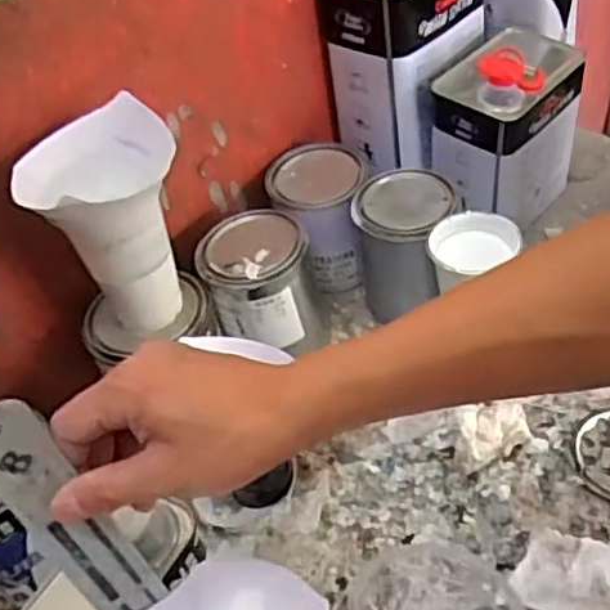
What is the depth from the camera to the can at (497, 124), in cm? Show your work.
Opposite edges: (524, 28), (524, 232)
Real span across the line of sight ≈ 23.2 cm
Apparent span = 232 − 28 = 204 px
Focal length ≈ 780 px
Distance = focal length × real span ÷ apparent span = 780 × 23.2 ÷ 204 = 88.7 cm
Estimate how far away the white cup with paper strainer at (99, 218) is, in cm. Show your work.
Opposite edges: (34, 146), (182, 313)
Real span across the line of sight ≈ 17.7 cm
Apparent span = √((182 − 34)² + (313 − 146)²) = 223 px
Distance = focal length × real span ÷ apparent span = 780 × 17.7 ÷ 223 = 61.9 cm
